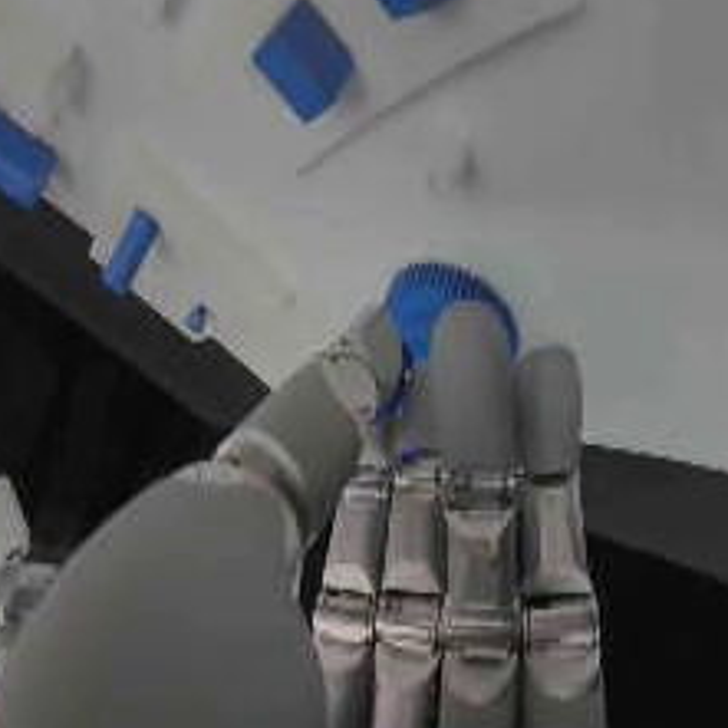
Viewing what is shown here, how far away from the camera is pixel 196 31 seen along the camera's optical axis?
0.139 metres

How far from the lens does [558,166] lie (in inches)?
4.98

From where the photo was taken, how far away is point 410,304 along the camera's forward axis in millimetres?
190

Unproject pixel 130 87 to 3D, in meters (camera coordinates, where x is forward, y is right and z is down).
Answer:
(0.171, -0.094, -0.103)

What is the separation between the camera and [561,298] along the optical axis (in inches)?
6.38

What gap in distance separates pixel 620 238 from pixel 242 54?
128 mm

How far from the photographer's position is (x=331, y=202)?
0.185 metres

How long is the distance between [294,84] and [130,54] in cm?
9.4

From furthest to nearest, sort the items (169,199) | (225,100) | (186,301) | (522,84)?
(186,301) → (169,199) → (225,100) → (522,84)

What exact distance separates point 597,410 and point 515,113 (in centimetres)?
11.7

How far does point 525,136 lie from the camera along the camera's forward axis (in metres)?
0.125

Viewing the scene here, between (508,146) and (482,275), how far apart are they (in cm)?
5.2

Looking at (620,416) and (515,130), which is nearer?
(515,130)

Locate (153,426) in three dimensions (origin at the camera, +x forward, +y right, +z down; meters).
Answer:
(1.209, -0.618, 0.128)

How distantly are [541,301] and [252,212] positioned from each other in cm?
13.2

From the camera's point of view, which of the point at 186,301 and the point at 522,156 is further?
the point at 186,301

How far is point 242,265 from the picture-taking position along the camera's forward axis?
251 mm

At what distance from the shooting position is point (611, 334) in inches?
6.30

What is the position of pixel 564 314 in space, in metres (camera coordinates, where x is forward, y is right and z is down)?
(0.167, 0.076, -0.018)

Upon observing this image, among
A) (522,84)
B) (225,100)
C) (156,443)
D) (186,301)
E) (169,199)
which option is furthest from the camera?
(156,443)

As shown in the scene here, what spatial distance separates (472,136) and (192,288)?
0.216 m

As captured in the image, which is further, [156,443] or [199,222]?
[156,443]

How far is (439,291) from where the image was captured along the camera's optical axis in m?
0.178
